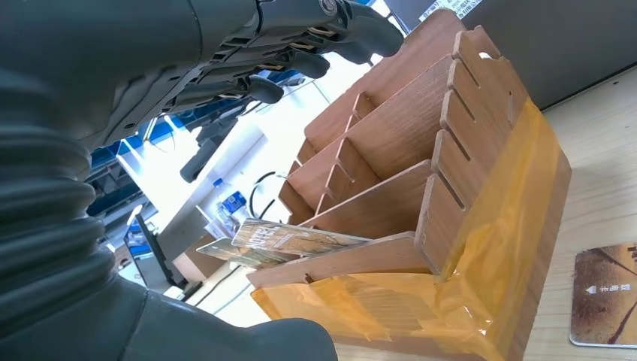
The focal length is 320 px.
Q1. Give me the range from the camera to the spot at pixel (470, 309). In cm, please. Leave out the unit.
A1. 12.2

